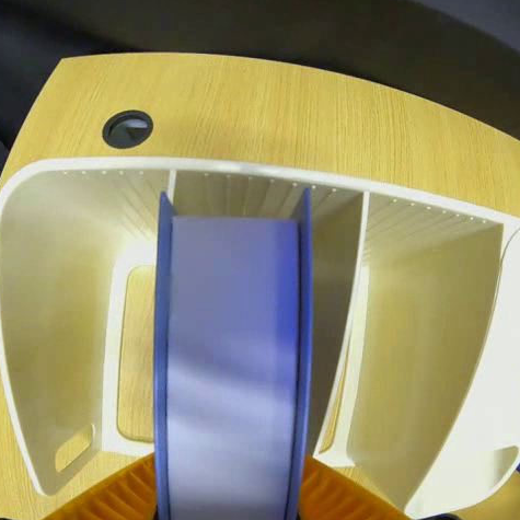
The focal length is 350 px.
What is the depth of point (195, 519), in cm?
9.2
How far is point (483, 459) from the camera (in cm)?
16.0
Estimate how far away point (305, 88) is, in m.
0.31
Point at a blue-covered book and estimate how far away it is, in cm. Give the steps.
Position in the image: (231, 401)
Edge pixels: (154, 412), (308, 412)
Size in the image = 308 - 154 = 154 px
True size ≈ 4.5 cm
Depth = focal length × true size / size in the image = 350 × 4.5 / 154 = 10.2 cm
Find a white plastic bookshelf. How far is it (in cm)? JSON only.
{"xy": [56, 324], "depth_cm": 19.8}
